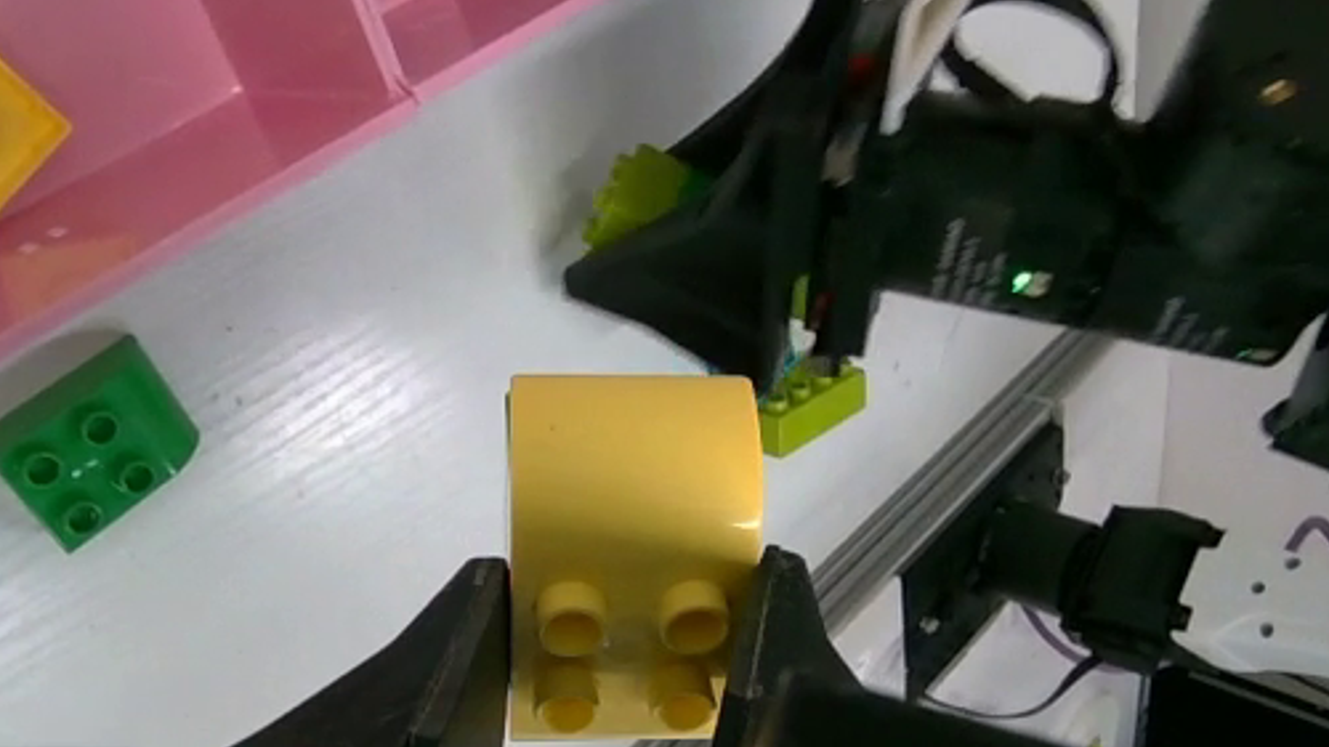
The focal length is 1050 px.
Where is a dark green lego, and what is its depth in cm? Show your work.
Pixel: (104, 434)
Edges: (18, 497), (171, 391)
Size in the image = sqrt((171 - 18)^2 + (497 - 391)^2) = 186 px
Real size ≈ 4.6 cm
Depth = focal length * real size / size in the image = 1050 * 4.6 / 186 = 26.0 cm
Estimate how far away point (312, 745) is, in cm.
8.5
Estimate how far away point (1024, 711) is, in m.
0.82
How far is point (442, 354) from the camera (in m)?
0.34
